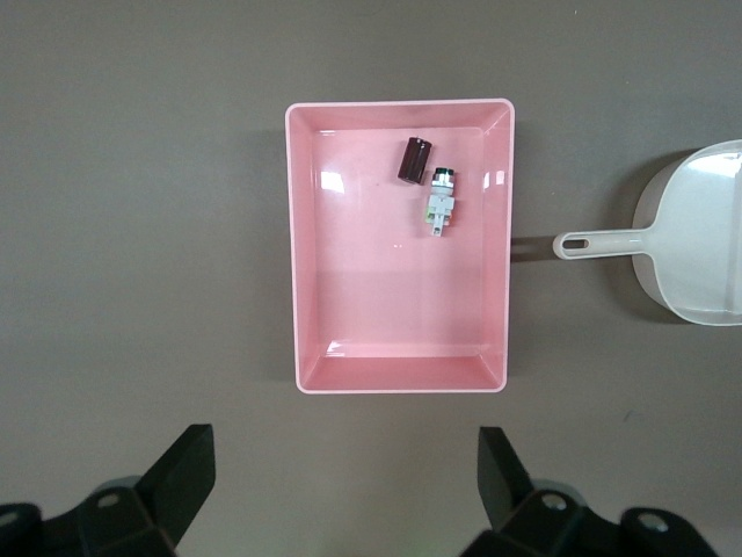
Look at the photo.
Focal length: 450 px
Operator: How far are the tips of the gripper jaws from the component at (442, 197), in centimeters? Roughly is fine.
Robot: 42 centimeters
